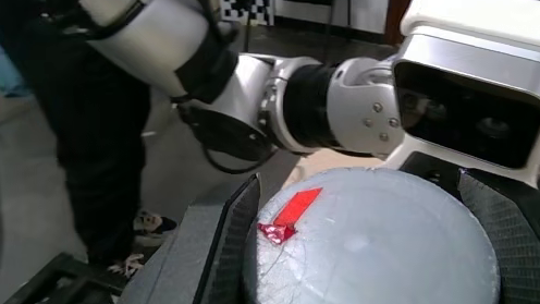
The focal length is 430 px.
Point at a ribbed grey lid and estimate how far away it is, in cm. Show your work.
Pixel: (369, 267)
Endpoints: (244, 288), (499, 288)
Span in the image = 499 - 244 = 255 px
True span ≈ 4.3 cm
Depth = focal length · true span / span in the image = 430 · 4.3 / 255 = 7.3 cm
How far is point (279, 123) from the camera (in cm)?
28.4
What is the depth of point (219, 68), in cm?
28.8
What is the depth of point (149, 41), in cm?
26.1
